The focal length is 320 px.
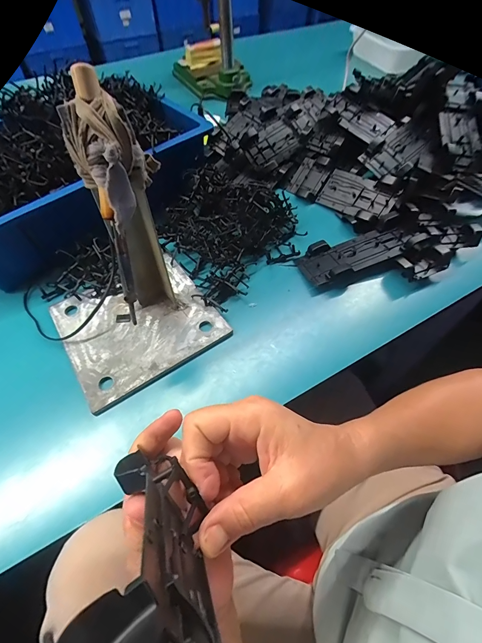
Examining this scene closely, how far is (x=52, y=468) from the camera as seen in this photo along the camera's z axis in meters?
0.351

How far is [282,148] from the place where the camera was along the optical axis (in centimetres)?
62.4

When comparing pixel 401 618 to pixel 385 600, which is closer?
pixel 401 618

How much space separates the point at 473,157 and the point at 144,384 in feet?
2.183

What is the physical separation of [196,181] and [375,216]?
0.303 m

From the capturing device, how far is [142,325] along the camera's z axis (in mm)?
440

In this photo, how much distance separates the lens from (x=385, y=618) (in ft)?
0.756

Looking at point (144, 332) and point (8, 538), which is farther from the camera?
point (144, 332)

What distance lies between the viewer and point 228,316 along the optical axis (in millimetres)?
447

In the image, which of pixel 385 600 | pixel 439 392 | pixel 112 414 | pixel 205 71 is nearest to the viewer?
pixel 385 600

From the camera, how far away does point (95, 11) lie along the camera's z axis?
79.83 inches

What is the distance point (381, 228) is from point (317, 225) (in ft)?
0.337

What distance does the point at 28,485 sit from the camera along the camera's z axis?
34.3 centimetres

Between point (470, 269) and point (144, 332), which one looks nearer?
point (144, 332)

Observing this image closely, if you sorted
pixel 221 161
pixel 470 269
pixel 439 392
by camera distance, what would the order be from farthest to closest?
pixel 221 161, pixel 470 269, pixel 439 392

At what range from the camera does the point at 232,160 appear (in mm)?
599

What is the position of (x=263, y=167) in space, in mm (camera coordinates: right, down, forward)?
(42, -290, 599)

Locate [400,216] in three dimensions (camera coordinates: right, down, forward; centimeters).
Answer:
(25.4, -16.7, 50.8)

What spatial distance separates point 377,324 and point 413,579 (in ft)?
0.968

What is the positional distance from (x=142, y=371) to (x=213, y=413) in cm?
22.2

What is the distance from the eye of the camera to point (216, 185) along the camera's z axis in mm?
517

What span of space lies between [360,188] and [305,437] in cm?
50.6

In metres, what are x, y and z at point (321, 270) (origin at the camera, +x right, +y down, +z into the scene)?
(0.121, -0.077, 0.478)
